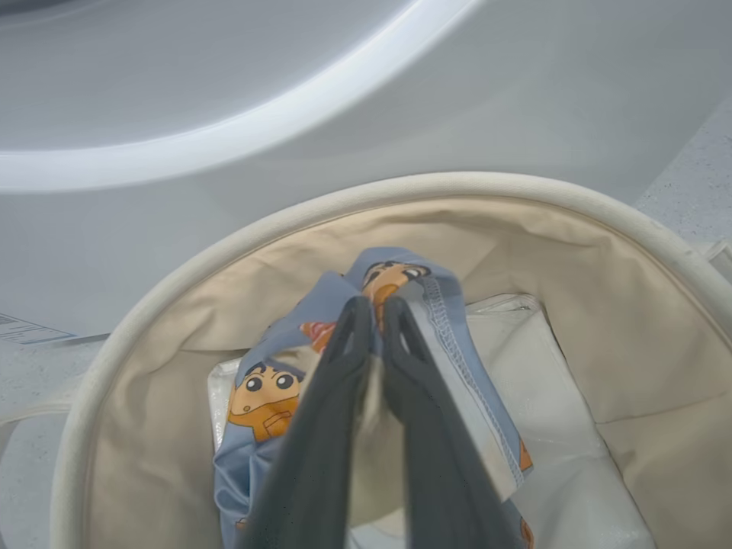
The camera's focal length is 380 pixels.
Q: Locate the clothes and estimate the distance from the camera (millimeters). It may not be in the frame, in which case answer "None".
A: (262,396), 202 mm
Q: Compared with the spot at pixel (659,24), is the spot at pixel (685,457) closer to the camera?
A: No.
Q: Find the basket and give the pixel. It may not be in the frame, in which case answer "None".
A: (589,213)
